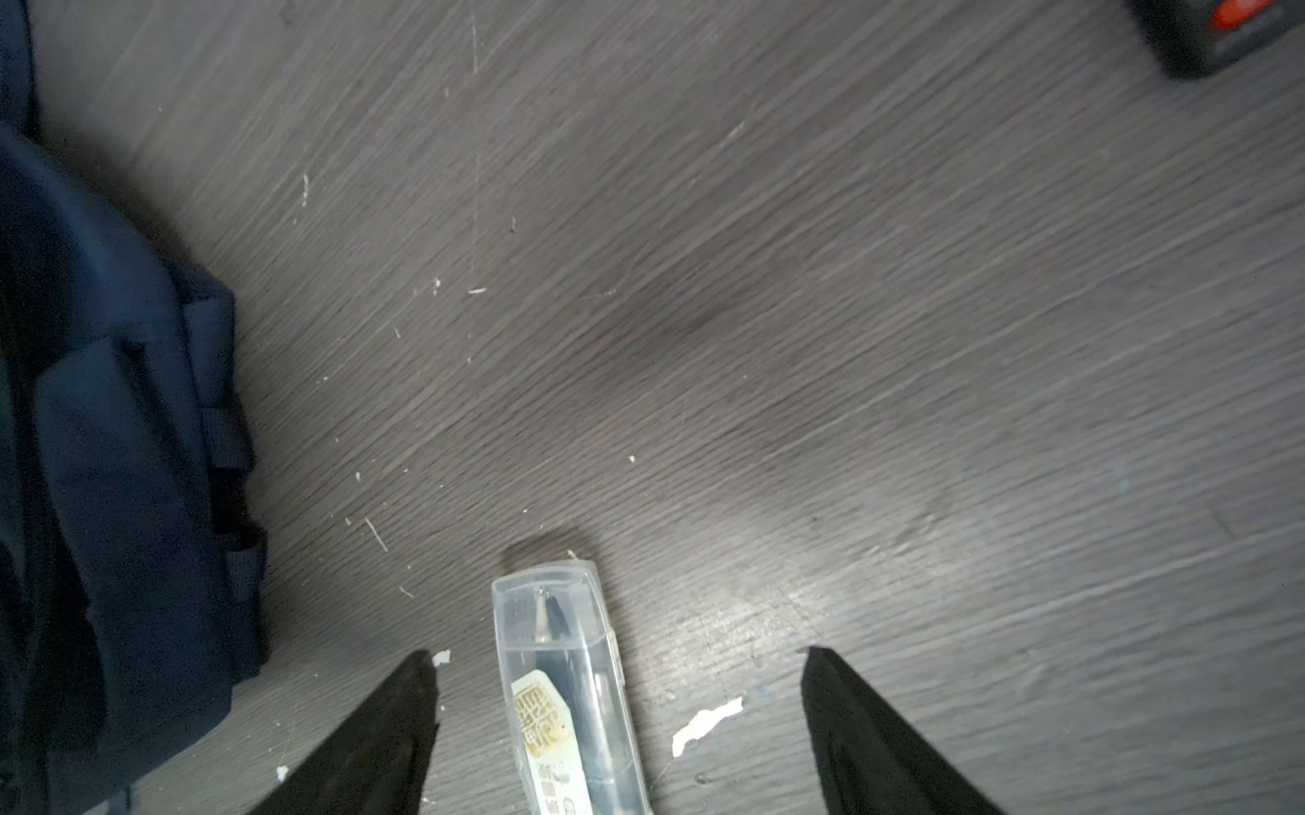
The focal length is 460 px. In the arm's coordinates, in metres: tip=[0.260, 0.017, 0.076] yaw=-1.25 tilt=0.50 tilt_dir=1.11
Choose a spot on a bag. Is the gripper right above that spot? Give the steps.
Bag: at (133, 550)
Where the gripper would land: (691, 547)
Gap right in the picture ≈ -0.194 m
Gap up in the picture ≈ -0.005 m
Picture right, in the arm's axes = (cos(yaw), sin(yaw)) = (cos(-1.25), sin(-1.25)) = (0.315, -0.949)
Picture up, in the arm's axes = (-sin(yaw), cos(yaw)) = (0.949, 0.315)
Move = gap right × picture right + gap up × picture up = -0.194 × (0.315, -0.949) + (-0.005) × (0.949, 0.315) = (-0.066, 0.183) m
Goal = tip + move = (0.260, 0.017) + (-0.066, 0.183) = (0.194, 0.200) m
Distance to move = √((-0.066)² + 0.183²) = 0.195 m
Lined up (within 0.02 m)? 0.195 ≥ 0.02, so no
